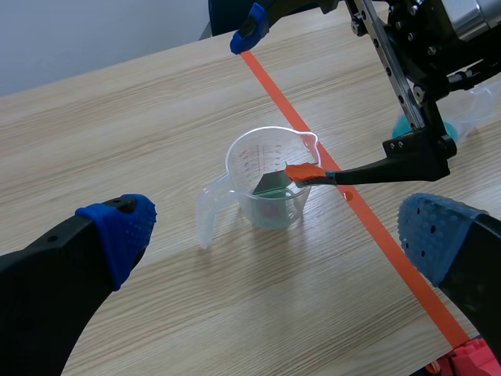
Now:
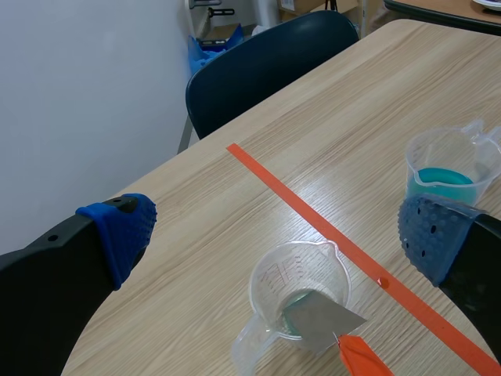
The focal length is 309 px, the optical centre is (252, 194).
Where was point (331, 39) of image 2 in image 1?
out of view
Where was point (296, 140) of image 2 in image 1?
[307, 60]
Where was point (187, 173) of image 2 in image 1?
[192, 63]
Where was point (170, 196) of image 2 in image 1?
[170, 79]
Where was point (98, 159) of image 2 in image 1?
[101, 41]
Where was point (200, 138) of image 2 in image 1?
[213, 34]
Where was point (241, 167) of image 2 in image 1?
[247, 70]
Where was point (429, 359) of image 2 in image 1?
[365, 260]
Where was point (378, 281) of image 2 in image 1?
[343, 194]
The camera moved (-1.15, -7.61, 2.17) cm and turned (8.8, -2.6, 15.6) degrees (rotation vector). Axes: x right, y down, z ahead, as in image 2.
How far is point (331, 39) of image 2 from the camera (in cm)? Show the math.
In image 1: out of view, so can't triangulate
Depth by eye ≈ 70.1 cm
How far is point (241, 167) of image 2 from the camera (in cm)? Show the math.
In image 1: (247, 70)
Lens distortion: small
Corrected for the turn = (247, 70) rotated by (-8.8, 2.6, -15.6) degrees = (235, 126)
Shift in y = 126 - 167 = -41 px
Pixels from centre = 126 - 194 = -68 px
Depth = (focal length * move down - pixels from centre * move ahead) / shift = (309 * (-7.61) - (-68) * 2.17) / (-41) = (-2351.49 - (-147.56)) / (-41) = -2203.93 / (-41) = 53.8 cm
